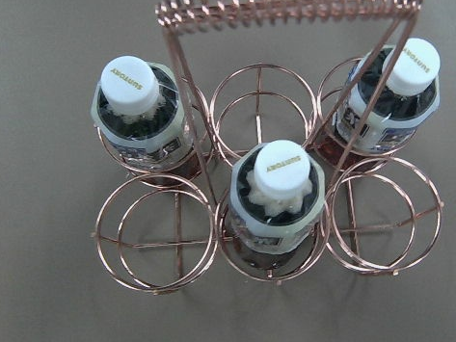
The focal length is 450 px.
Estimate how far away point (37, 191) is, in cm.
45.8
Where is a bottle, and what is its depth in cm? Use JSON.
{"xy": [137, 107], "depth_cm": 27.2}
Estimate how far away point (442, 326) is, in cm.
42.7
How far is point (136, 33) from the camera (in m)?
0.504
